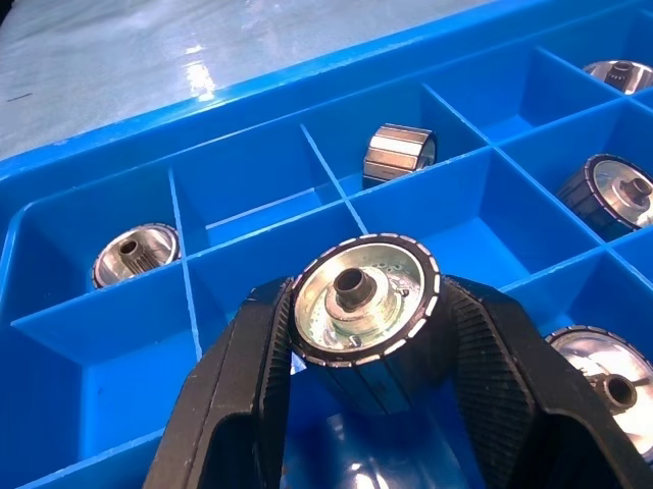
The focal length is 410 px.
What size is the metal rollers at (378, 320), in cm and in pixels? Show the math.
Actual span ≈ 3.9 cm
Opposite edges: (320, 256), (435, 383)
Span in pixels = √((435 − 320)² + (383 − 256)²) = 171 px
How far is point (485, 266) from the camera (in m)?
0.150
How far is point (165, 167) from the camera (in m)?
0.150
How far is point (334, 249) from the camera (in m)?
0.100
